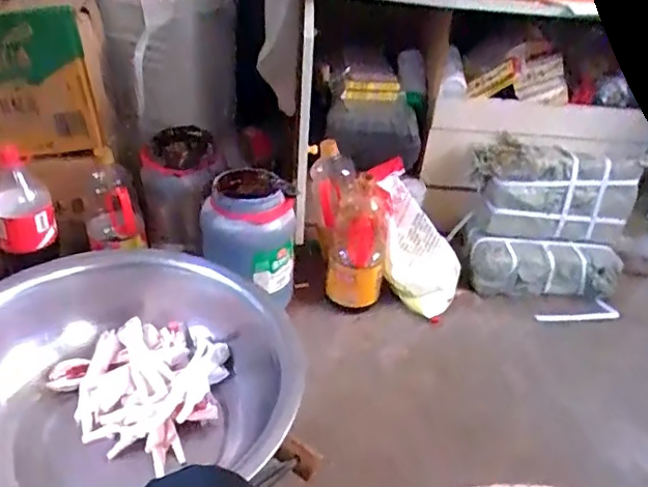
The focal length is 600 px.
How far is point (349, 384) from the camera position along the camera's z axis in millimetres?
1118

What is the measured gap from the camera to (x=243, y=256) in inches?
41.77

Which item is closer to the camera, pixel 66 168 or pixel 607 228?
pixel 66 168

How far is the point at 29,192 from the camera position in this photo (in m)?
1.020

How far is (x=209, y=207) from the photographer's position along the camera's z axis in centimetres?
108.0

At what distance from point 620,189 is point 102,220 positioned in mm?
1054

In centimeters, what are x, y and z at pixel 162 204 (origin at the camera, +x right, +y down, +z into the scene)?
(-33.8, -8.1, 124.6)

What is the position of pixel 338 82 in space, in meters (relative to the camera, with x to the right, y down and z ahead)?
(0.030, -0.338, 1.258)

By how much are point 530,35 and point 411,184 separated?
0.378m

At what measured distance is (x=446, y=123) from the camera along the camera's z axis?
1.283 metres

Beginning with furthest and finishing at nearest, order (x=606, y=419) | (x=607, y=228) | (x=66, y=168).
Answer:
1. (x=607, y=228)
2. (x=66, y=168)
3. (x=606, y=419)

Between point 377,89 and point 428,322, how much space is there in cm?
49.1

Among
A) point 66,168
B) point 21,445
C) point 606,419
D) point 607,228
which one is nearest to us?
point 21,445

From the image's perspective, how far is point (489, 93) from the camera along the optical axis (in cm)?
126.5

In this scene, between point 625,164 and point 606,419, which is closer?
point 606,419

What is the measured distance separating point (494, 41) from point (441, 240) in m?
0.421

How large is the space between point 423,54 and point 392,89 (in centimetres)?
9.4

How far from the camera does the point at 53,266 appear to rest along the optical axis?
654mm

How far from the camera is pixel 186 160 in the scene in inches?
47.54

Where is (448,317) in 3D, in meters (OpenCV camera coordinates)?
(0.245, 0.146, 1.181)

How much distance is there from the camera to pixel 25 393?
2.086 feet

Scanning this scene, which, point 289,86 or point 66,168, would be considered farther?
point 289,86

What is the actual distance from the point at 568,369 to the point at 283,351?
727 millimetres
